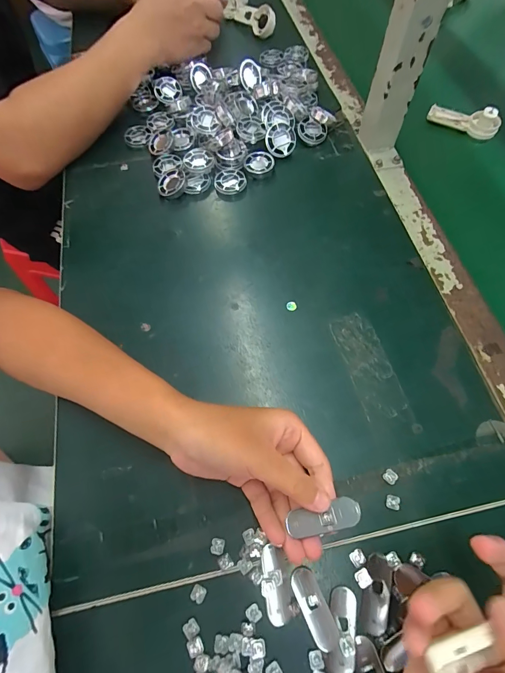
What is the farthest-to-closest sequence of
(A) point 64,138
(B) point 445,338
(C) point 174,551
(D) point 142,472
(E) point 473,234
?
1. (E) point 473,234
2. (A) point 64,138
3. (B) point 445,338
4. (D) point 142,472
5. (C) point 174,551

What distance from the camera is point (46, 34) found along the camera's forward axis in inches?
48.86

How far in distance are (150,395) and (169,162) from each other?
335mm

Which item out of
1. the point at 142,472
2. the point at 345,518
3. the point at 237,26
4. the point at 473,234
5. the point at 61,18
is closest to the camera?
the point at 345,518

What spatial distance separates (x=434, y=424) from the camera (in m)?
0.295

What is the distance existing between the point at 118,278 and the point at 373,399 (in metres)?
0.298

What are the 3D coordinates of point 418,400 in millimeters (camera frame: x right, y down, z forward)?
(151, 58, 303)

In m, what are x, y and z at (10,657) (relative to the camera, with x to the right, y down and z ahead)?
(-0.142, 0.188, 0.195)

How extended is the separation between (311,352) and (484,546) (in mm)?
187

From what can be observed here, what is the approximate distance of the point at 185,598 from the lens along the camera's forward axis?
0.821 feet

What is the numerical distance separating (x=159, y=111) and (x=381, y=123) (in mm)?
313

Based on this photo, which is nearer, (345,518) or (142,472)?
(345,518)

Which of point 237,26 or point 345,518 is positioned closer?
point 345,518

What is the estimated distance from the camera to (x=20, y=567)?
0.224m

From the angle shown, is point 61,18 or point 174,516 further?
point 61,18

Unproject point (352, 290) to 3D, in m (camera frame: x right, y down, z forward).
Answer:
(0.106, -0.049, 0.355)

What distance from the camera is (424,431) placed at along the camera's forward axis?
11.55 inches

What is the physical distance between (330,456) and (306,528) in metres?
0.076

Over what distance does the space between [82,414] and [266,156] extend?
374 millimetres

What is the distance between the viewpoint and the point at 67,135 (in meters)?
0.434

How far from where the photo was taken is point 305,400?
1.012 ft

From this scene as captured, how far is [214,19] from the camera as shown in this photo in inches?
20.49

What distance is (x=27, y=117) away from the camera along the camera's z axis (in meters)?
0.394
